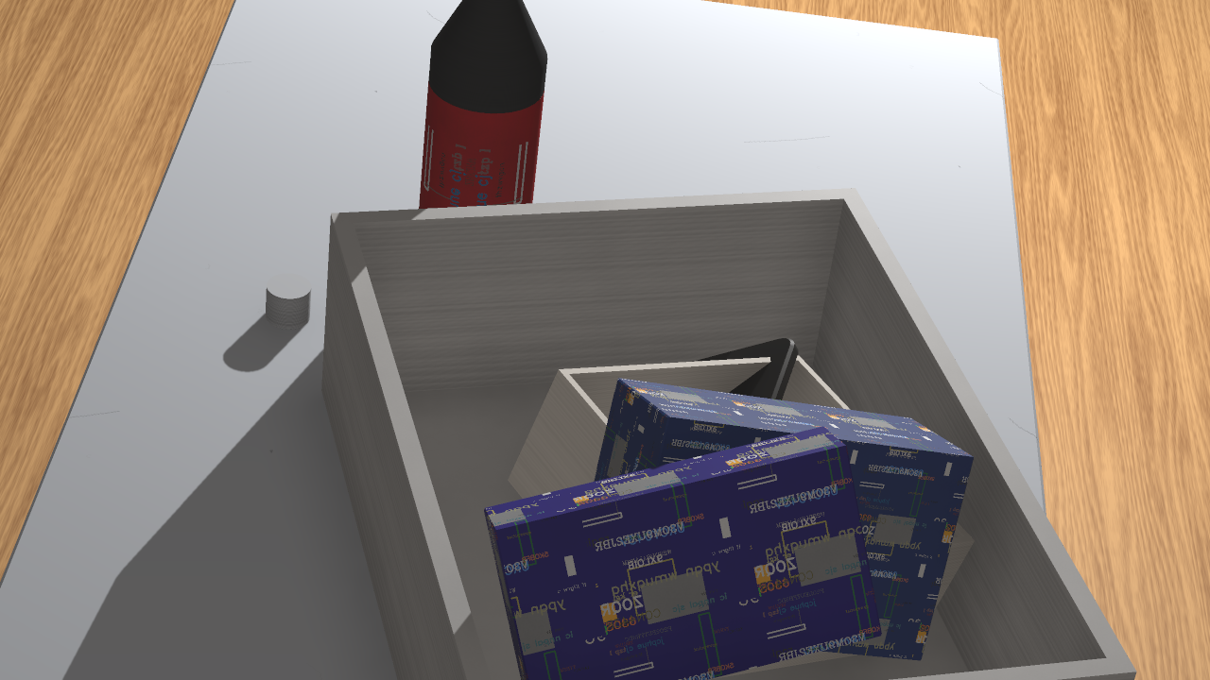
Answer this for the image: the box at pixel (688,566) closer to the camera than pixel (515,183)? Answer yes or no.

yes

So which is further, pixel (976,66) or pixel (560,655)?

From the camera's viewpoint, the farther of pixel (976,66) and pixel (560,655) is pixel (976,66).

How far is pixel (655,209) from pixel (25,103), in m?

A straight line from pixel (655,209) to pixel (25,103) would be 1.60 metres long.

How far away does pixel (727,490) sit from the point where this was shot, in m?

The range from the camera to pixel (727,490) is 1.15 metres.

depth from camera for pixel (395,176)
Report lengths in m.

Along the camera's viewing axis, pixel (395,176) is 1.66 metres out.

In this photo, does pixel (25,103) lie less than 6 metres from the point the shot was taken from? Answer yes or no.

yes

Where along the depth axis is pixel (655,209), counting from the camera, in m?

Judging by eye, pixel (655,209) is 1.44 metres from the camera.

